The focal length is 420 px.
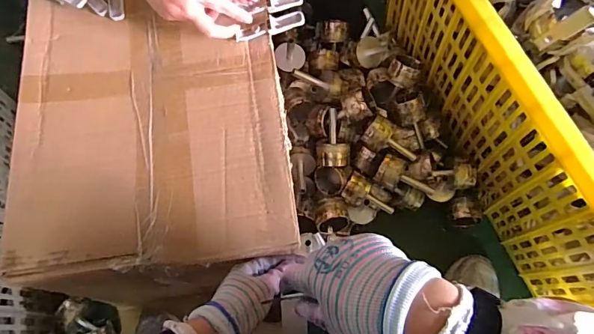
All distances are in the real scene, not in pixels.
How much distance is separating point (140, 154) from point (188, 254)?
0.157 m

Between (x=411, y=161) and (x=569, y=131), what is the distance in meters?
0.343

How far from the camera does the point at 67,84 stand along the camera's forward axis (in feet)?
2.000

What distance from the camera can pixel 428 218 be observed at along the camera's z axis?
3.126ft

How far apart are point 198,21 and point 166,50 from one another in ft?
0.292

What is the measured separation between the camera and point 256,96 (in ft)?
1.948

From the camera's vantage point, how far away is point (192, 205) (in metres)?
0.533

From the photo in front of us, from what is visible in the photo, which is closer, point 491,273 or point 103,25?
point 103,25

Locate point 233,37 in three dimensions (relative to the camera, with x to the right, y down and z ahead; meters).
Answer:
(-0.095, -0.192, 0.619)

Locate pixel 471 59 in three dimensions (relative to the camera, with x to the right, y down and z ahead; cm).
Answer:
(27.3, -16.8, 65.4)

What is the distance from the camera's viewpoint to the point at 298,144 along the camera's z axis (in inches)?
32.09

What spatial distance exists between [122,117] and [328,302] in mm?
410

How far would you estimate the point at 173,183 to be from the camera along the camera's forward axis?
548mm

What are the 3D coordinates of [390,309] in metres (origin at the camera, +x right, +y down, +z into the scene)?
(0.068, 0.103, 0.303)

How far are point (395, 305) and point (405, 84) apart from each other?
0.579 m

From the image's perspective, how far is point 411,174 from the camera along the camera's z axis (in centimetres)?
79.7

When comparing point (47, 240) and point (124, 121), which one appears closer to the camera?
point (47, 240)

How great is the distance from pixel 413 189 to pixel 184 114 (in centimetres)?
47.5

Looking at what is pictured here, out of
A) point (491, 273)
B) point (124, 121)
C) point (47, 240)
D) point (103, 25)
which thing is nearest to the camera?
point (47, 240)

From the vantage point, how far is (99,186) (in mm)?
551

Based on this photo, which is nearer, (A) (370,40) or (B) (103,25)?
(B) (103,25)

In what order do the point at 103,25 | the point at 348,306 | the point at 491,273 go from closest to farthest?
the point at 348,306 < the point at 103,25 < the point at 491,273

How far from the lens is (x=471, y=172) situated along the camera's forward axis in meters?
0.792
